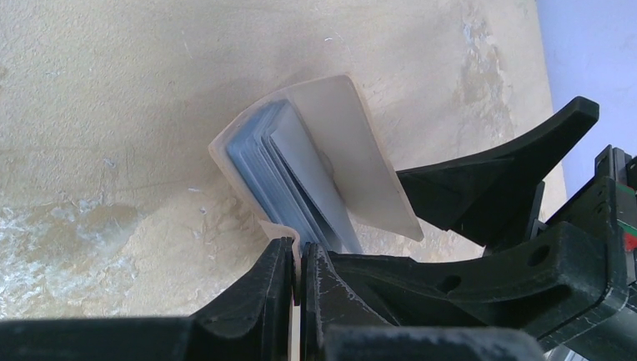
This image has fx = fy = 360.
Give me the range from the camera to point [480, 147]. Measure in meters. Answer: It's 0.372 meters away.
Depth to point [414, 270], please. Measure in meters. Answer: About 0.144 meters from the camera.
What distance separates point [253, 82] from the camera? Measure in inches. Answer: 8.7 inches, roughly.
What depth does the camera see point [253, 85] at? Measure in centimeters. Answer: I'd estimate 22.1 centimeters.
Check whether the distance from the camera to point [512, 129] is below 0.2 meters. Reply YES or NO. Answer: NO
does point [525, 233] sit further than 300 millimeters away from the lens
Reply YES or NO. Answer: NO
